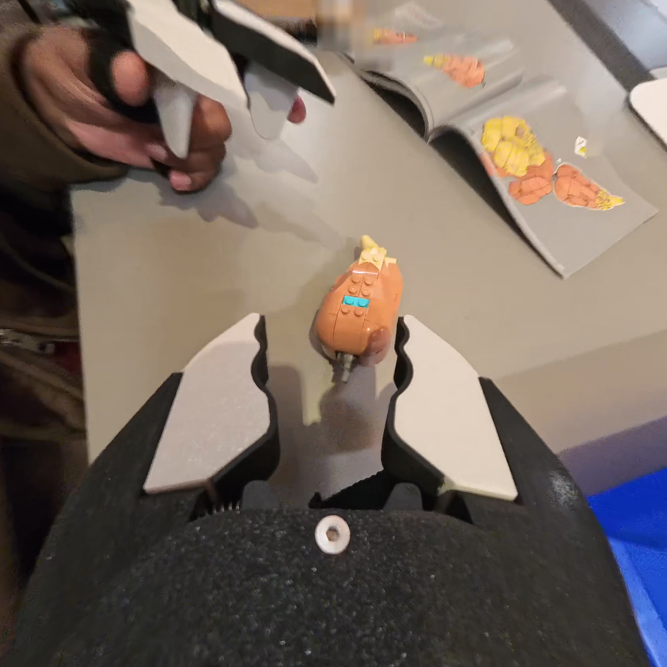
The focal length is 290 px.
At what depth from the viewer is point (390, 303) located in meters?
0.182

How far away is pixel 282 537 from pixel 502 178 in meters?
0.298

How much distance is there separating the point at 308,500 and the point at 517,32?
537 mm

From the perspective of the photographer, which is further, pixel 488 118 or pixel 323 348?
pixel 488 118

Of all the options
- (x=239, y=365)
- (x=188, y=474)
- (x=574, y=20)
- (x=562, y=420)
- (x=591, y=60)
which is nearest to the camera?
(x=188, y=474)

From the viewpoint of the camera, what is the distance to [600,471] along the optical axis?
7.55 inches

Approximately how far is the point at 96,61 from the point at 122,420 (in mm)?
203

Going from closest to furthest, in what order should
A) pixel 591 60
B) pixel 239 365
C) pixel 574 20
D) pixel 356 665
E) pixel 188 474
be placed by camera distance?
pixel 356 665 < pixel 188 474 < pixel 239 365 < pixel 591 60 < pixel 574 20

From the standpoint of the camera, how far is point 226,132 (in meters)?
0.213

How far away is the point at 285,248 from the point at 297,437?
0.147m

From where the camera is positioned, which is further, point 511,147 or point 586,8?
point 586,8

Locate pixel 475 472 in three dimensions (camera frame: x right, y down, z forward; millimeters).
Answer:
(32, 31, 64)

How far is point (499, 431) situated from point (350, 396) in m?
0.133

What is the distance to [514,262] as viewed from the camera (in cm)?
24.1

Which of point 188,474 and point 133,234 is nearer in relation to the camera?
point 188,474

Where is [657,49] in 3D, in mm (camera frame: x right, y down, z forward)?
(382, -335, 339)

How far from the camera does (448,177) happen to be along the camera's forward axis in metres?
0.267

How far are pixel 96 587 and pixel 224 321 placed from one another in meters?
0.181

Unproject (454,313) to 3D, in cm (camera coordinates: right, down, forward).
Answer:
(9.5, -1.6, 22.5)

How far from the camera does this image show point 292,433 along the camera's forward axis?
19.2 centimetres

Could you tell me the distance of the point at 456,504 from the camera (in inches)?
2.43

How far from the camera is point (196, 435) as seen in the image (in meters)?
0.070

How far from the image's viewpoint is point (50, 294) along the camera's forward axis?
22.1 cm
